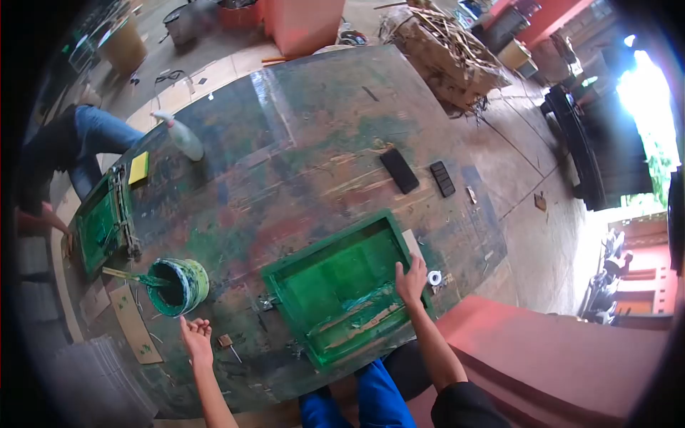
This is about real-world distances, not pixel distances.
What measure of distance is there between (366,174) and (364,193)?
0.068m

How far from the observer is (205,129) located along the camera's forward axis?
2.073 ft

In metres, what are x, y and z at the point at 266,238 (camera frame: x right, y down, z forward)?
(-0.268, 0.058, 0.657)

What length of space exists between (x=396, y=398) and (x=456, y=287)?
485 mm

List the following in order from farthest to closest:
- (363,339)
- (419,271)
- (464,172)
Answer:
(464,172) > (363,339) > (419,271)

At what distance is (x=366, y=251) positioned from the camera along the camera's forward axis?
698 mm

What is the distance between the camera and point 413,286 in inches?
22.09

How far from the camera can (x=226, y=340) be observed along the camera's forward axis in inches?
22.75

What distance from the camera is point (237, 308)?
0.604m

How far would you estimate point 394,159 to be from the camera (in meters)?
0.766

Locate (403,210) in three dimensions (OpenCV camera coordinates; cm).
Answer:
(17.9, -3.4, 74.9)

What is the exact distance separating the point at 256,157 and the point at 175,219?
1.249 ft

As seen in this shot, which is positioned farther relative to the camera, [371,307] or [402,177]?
[402,177]

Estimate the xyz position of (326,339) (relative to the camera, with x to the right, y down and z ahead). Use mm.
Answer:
(-82, 385, 635)

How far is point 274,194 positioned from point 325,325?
17.50 inches

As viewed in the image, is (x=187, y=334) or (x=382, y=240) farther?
(x=382, y=240)

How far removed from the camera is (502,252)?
2.815 ft

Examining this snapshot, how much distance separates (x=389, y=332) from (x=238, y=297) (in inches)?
20.33

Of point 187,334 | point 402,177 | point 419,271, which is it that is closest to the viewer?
point 187,334

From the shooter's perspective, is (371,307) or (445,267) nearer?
(371,307)

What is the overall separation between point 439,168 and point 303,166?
518 millimetres

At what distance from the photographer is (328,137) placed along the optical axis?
0.732 m

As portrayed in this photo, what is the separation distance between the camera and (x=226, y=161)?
25.64 inches
